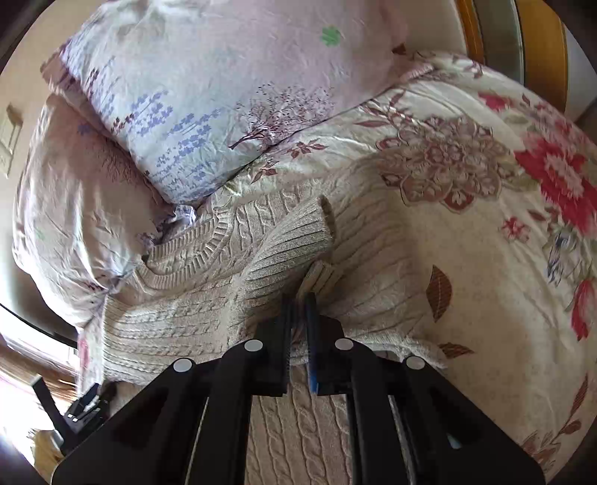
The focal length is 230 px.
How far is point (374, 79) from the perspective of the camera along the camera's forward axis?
8.95 inches

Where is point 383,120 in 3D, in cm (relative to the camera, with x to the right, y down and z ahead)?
(9.9, -14.2, 22.9)

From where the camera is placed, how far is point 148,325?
0.724ft

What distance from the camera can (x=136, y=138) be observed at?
21.5cm

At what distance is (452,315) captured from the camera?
112mm

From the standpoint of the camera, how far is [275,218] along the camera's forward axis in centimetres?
21.6

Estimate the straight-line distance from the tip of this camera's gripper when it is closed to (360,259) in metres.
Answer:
0.047

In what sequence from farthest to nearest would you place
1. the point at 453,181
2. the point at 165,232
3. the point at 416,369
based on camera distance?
the point at 165,232, the point at 453,181, the point at 416,369

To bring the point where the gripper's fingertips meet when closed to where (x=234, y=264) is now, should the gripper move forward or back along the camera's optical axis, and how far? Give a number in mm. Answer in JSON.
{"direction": "forward", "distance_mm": 80}

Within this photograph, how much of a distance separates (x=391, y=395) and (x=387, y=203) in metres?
0.127

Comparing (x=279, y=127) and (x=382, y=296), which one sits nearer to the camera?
(x=382, y=296)

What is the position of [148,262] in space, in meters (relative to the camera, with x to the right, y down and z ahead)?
(-0.235, 0.032, 0.304)

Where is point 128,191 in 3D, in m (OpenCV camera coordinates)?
(-0.245, -0.073, 0.260)

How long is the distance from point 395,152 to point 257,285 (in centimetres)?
18.0

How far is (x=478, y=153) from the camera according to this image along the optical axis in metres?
0.152

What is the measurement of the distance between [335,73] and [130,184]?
1.007 ft

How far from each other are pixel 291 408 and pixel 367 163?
191 mm

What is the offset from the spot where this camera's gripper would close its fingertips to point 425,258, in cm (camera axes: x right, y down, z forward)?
(8.5, -2.5, 1.1)

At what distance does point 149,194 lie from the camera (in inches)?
11.58

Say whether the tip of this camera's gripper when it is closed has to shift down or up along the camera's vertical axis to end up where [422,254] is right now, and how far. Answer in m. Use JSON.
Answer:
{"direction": "up", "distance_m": 0.028}

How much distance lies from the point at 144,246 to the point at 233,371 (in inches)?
13.07

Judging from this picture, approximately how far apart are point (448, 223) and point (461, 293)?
5.4cm

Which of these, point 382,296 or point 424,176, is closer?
point 382,296

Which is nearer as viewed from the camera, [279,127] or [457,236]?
[457,236]

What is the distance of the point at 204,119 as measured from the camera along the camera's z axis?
21.4 cm

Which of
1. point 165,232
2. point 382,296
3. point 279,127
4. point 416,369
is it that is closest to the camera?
point 416,369

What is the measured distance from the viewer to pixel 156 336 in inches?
8.06
